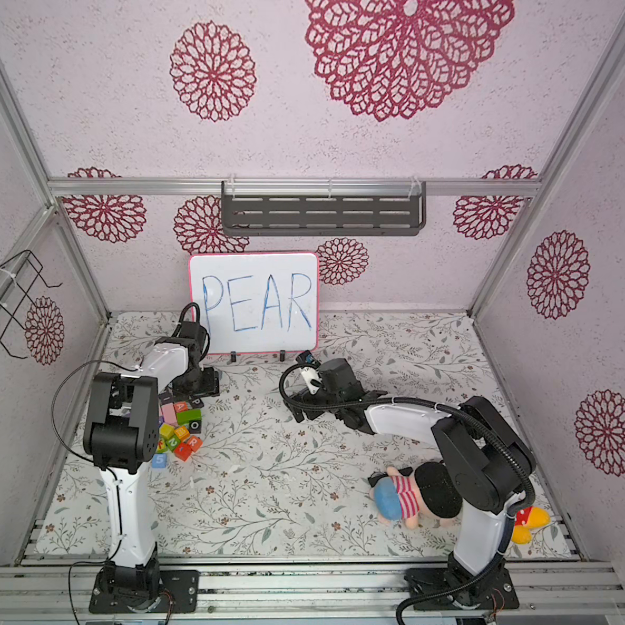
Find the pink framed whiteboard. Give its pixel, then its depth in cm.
(250, 303), 107.0 cm
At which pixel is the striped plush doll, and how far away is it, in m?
(422, 495), 0.806 m
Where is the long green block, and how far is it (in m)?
(184, 417), 0.995 m
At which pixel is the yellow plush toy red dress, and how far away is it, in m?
(528, 518), 0.794 m
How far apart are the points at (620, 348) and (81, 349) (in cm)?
130.1
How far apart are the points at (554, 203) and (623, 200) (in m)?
0.206
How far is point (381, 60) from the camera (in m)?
0.766
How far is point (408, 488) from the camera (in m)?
0.814
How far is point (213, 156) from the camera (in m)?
0.910
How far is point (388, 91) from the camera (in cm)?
80.8
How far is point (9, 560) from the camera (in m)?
0.835
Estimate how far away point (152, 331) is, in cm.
119.4
